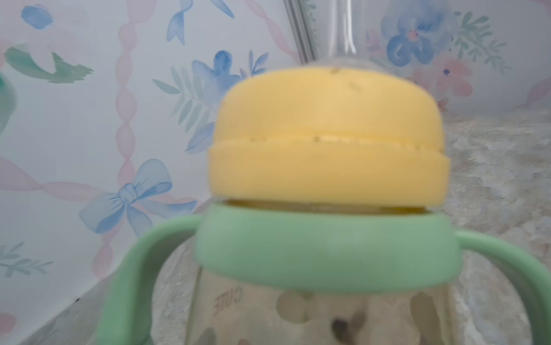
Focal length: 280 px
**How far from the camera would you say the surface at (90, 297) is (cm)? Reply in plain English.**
44.4 cm from the camera.

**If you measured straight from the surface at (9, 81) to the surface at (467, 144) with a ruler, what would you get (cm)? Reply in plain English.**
approx 63.4 cm

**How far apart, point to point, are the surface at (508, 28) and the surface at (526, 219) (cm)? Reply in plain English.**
Close to 33.2 cm.

